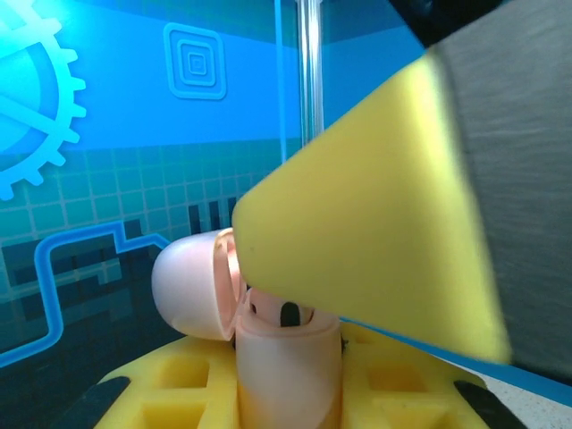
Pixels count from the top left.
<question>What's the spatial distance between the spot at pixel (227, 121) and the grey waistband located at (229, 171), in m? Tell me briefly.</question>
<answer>This image doesn't seem to have a grey waistband in it.</answer>
